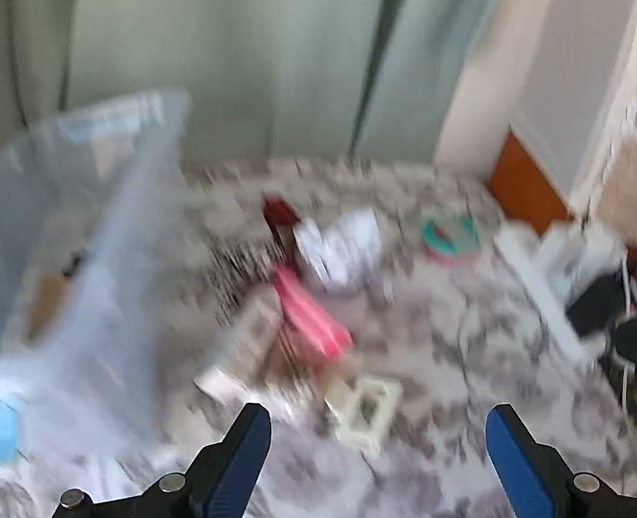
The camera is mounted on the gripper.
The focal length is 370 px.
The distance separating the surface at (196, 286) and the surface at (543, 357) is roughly 0.343 m.
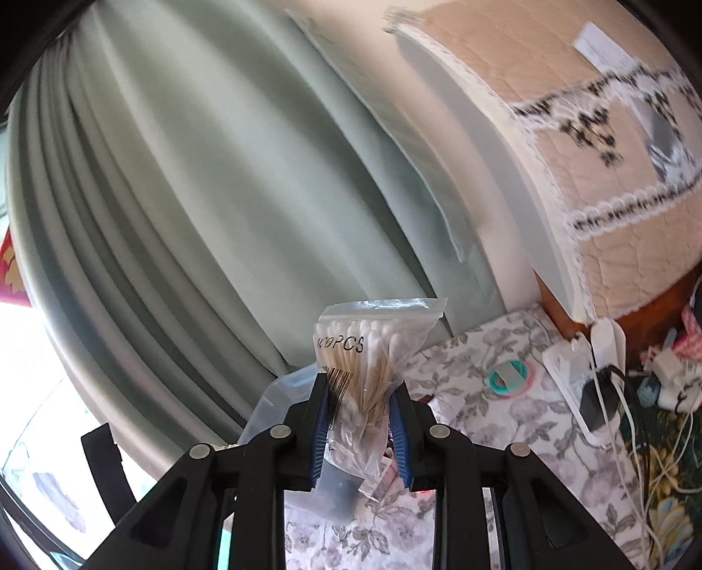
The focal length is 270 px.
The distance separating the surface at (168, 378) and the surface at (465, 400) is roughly 0.586 m.
